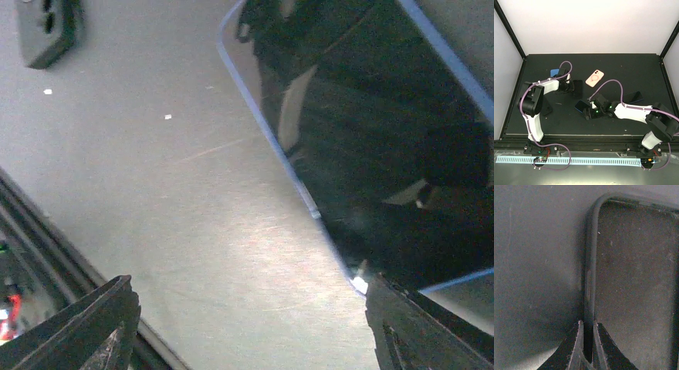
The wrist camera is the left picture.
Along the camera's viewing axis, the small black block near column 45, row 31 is 239 mm out.
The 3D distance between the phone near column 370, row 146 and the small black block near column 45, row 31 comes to 264 mm.
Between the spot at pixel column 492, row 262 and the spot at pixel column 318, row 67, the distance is 98 mm.
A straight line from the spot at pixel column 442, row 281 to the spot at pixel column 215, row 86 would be 137 mm long.
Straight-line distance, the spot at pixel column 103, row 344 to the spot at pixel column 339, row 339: 101 mm.
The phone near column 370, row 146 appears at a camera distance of 122 mm.
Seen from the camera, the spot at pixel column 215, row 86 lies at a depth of 165 mm.
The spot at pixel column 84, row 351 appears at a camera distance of 67 mm.
